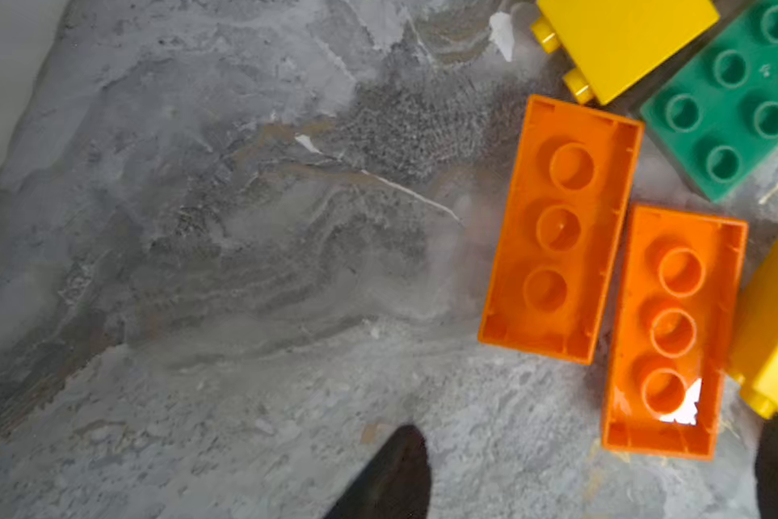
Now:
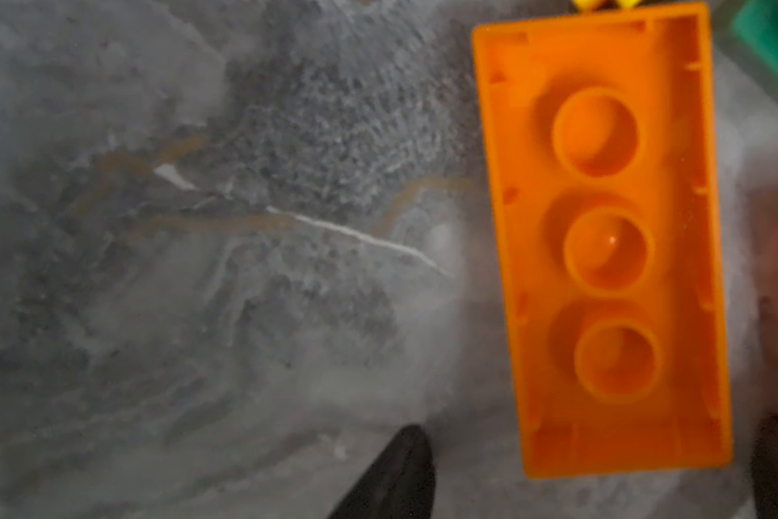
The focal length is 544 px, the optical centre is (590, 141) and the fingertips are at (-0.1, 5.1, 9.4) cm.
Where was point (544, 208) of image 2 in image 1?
[532, 201]
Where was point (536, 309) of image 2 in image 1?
[512, 255]
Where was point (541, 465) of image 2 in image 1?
[487, 337]
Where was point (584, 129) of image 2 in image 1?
[566, 163]
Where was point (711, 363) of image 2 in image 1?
[595, 304]
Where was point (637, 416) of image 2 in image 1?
[548, 324]
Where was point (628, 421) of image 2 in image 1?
[543, 326]
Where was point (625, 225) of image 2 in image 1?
[571, 218]
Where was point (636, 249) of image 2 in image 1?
[573, 233]
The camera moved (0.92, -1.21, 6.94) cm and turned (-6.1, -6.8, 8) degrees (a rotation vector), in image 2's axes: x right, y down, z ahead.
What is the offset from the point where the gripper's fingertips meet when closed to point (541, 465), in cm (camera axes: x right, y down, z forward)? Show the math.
In image 1: (487, 337)
Lens distortion: small
Without the rotation = (487, 337) rotated by (6.1, 6.8, -8) degrees = (578, 279)
Shift in y = 279 - 465 = -186 px
Pixels from centre = 279 - 141 = 138 px
Depth = (focal length * move down - pixels from centre * move ahead) / shift = (544 * (-1.21) - 138 * 6.94) / (-186) = (-658.24 - 957.72) / (-186) = -1615.96 / (-186) = 8.7 cm
Right of the camera ≈ -0.8 cm
Down from the camera ≈ 4.8 cm
Offset = (right, down, depth) - fingertips = (-0.8, 4.8, 8.7) - (-0.1, 5.1, 9.4) = (-0.7, -0.3, -0.7) cm
If I closed now, would that point be between the fingertips? yes
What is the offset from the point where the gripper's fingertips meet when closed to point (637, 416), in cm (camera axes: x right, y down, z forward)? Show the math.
In image 1: (548, 324)
Lens distortion: small
Without the rotation = (548, 324) rotated by (6.1, 6.8, -8) degrees = (634, 261)
Shift in y = 261 - 416 = -155 px
Pixels from centre = 261 - 141 = 120 px
Depth = (focal length * move down - pixels from centre * move ahead) / shift = (544 * (-1.21) - 120 * 6.94) / (-155) = (-658.24 - 832.8) / (-155) = -1491.04 / (-155) = 9.6 cm
Right of the camera ≈ 0.8 cm
Down from the camera ≈ 4.5 cm
Offset = (right, down, depth) - fingertips = (0.8, 4.5, 9.6) - (-0.1, 5.1, 9.4) = (0.9, -0.6, 0.2) cm
If I closed now, would that point be between the fingertips? yes
